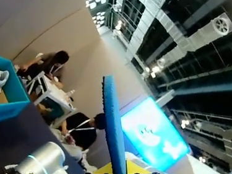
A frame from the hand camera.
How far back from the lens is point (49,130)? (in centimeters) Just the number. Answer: 85.4
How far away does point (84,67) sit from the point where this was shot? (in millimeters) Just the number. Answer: 2349
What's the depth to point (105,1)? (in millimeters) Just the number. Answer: 6166
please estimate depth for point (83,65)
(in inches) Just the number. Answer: 92.9
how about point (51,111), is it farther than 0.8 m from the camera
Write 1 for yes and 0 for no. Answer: 1
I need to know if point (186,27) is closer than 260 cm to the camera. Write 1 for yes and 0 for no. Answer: 0
